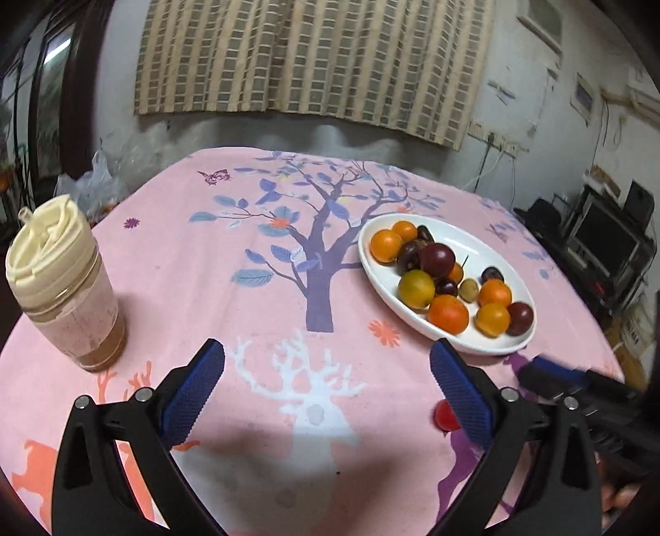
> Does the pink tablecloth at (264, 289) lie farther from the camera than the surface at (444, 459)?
yes
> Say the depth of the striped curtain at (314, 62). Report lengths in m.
0.649 m
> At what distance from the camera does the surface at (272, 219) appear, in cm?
34.1 cm
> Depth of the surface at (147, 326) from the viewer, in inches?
7.0 in
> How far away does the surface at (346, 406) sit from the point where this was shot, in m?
0.168 m
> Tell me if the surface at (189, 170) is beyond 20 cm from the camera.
yes
